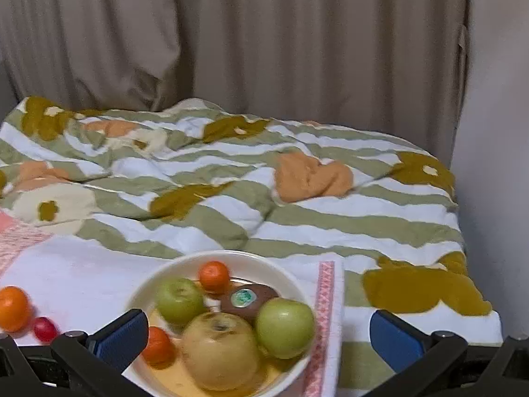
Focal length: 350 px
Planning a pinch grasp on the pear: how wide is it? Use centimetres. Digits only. 7.1
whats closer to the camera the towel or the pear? pear
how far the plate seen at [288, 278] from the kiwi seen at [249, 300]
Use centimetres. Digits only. 6.0
